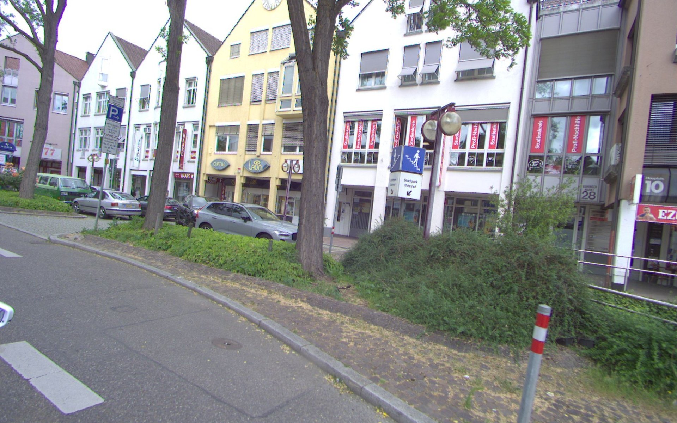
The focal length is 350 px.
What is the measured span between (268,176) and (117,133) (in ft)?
42.8

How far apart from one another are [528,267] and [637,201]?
29.5ft

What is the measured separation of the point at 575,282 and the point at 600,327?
60 centimetres

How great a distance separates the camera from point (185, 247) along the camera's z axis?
25.1 ft

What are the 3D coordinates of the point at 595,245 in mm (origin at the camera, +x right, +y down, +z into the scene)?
(11764, 1101, 16022)

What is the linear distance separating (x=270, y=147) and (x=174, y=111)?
16410mm

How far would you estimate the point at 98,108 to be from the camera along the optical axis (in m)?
34.8

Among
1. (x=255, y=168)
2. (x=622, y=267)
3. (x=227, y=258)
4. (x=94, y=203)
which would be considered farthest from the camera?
(x=255, y=168)

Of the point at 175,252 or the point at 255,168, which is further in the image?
the point at 255,168

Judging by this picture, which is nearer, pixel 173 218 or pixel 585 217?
pixel 585 217

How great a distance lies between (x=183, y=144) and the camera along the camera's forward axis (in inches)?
1068

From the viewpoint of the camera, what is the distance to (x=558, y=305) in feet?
14.6

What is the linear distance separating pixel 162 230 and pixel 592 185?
55.8 feet

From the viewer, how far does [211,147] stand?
26.0m

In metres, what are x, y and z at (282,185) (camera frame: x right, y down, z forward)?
(-3.84, -2.30, 23.35)

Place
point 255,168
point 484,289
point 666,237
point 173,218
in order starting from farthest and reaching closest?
1. point 255,168
2. point 173,218
3. point 666,237
4. point 484,289

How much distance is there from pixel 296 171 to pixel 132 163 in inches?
805

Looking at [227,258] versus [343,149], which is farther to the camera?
[343,149]

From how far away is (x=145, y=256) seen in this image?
7.68 meters

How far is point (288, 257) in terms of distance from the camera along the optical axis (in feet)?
24.1

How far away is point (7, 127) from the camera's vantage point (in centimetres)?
3854

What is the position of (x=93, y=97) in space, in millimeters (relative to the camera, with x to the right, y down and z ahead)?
(-24855, -11952, 35085)

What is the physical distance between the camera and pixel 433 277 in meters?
5.85
